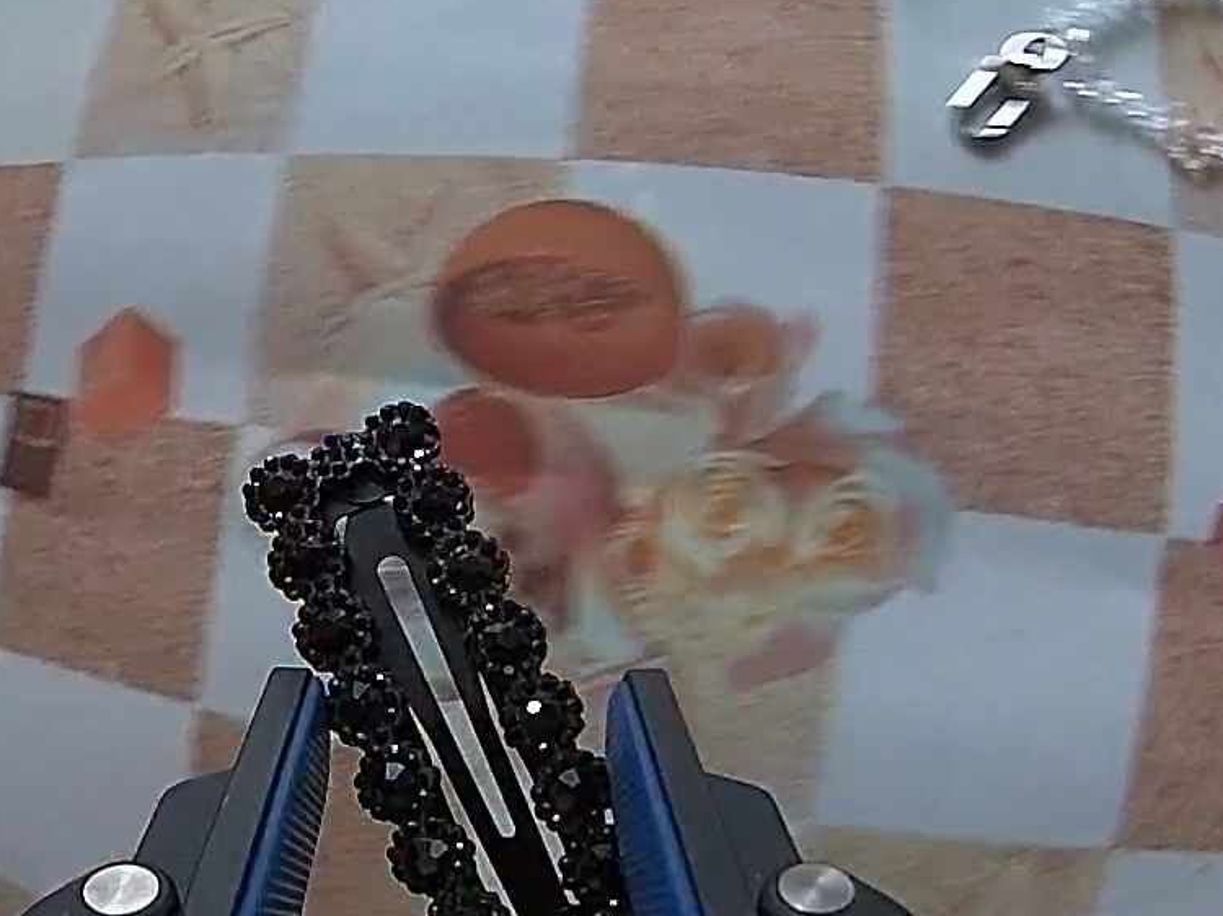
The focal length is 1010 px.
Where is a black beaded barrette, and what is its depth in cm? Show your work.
Location: (411, 629)
Edge pixels: (361, 752), (549, 669)
Span in pixels = √((549 - 361)² + (752 - 669)²) = 206 px
Real span ≈ 2.5 cm
Distance from the camera = focal length · real span / span in pixels = 1010 · 2.5 / 206 = 12.3 cm
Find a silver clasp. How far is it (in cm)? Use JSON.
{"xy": [1028, 56], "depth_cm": 17.8}
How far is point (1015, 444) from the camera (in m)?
0.17
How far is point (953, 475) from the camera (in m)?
0.18
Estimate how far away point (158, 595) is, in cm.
22.2
